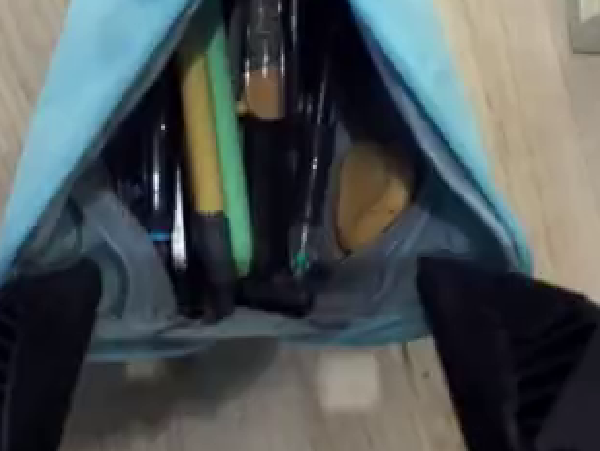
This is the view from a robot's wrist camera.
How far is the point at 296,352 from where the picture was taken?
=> approximately 10.6 inches
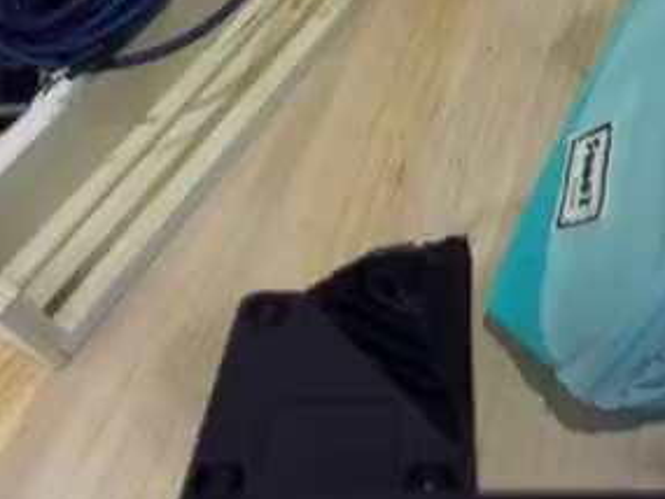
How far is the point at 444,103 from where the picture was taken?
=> approximately 12.5 inches
